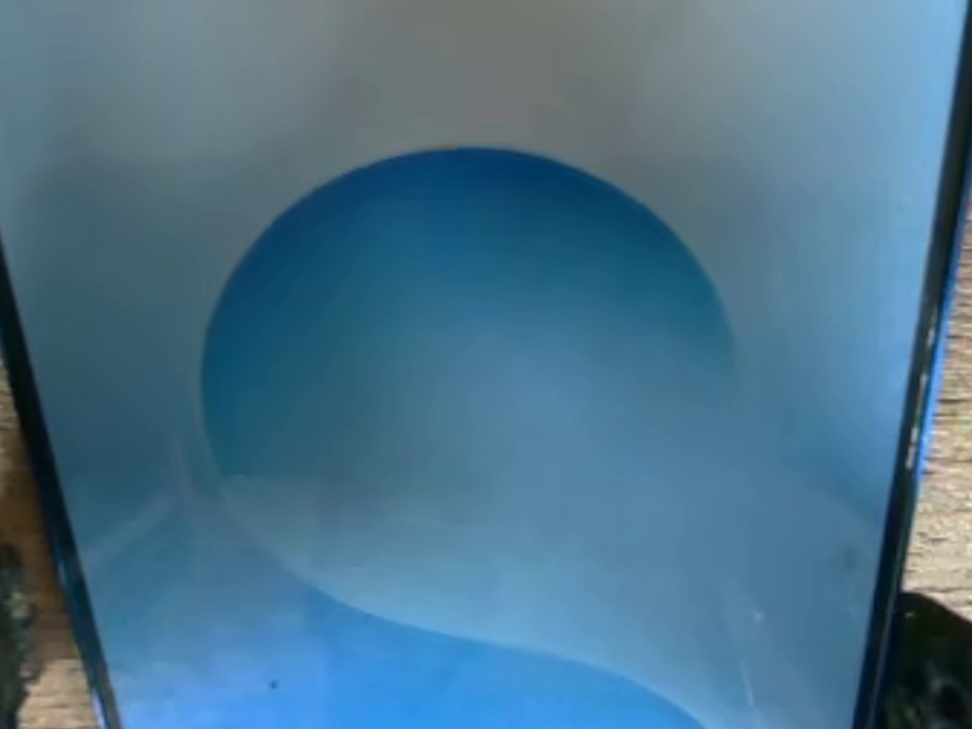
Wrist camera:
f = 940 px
wrist-cam vertical offset from the gripper axis to the phone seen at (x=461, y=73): up: 6 centimeters
